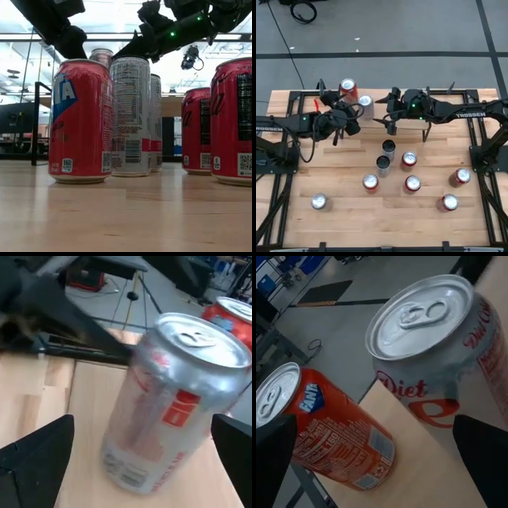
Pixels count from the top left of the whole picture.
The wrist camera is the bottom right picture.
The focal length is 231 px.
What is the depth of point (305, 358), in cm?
255.3
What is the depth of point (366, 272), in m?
2.795
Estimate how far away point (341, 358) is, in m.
2.113
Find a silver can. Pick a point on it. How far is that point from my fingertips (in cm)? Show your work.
Where the fingertips would meet: pixel (378, 426), depth ≈ 11.0 cm
Silver can: pixel (448, 363), depth ≈ 9.6 cm
Forward = object depth - fingertip depth = 9.6 - 11.0 = -1.4 cm
Right of the fingertips ≈ 2.8 cm
Down from the fingertips ≈ -2.9 cm
Total distance = √(forward² + right² + down²) = √((-1.4)² + 2.8² + (-2.9)²) = 4.3 cm
